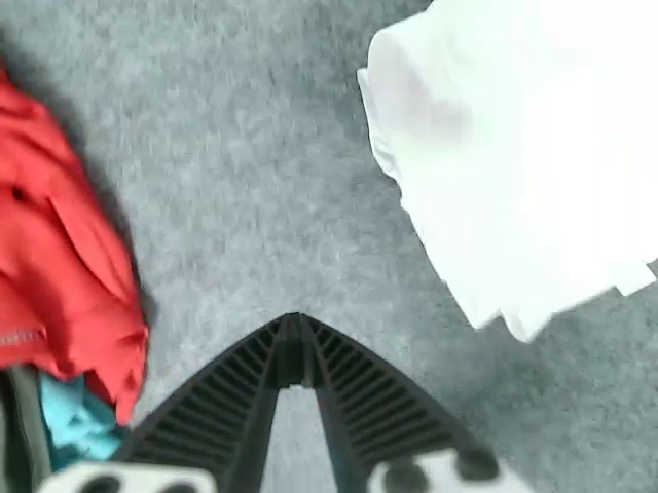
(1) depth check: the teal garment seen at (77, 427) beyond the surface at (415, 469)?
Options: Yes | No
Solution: Yes
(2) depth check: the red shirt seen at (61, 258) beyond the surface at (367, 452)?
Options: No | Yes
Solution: Yes
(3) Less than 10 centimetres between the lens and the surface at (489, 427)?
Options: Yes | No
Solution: No
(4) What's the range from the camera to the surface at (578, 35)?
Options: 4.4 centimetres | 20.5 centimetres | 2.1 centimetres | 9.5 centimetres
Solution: 20.5 centimetres
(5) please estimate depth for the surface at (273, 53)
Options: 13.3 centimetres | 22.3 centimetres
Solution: 22.3 centimetres
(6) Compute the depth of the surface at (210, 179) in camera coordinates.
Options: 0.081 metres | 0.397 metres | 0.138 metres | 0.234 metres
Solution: 0.234 metres
